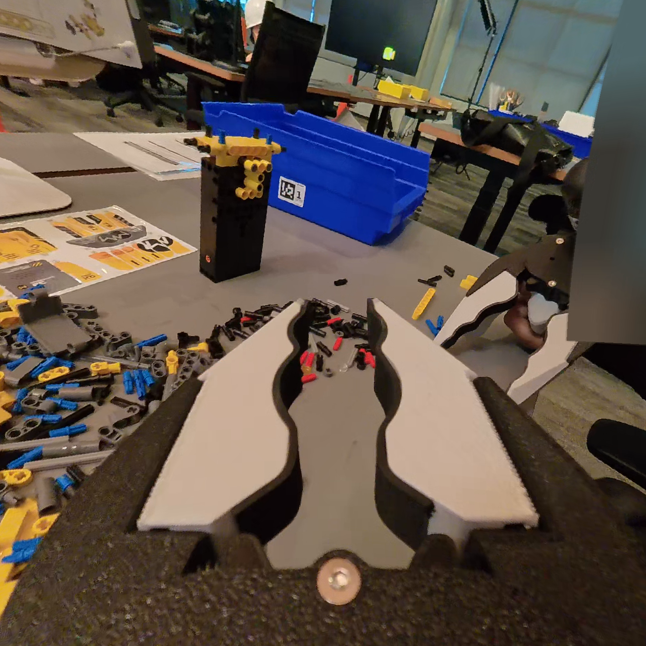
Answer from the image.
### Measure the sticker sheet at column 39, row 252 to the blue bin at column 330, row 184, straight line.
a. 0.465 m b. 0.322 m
b

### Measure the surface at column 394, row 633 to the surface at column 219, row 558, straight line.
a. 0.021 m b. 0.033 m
b

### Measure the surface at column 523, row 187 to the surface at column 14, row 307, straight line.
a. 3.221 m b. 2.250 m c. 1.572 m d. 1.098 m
c

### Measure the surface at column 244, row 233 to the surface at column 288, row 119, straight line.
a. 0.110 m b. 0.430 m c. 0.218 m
b

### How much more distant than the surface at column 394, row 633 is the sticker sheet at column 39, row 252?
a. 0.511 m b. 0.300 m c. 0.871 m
b

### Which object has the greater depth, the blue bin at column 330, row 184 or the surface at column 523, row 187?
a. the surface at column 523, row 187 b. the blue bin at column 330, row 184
a

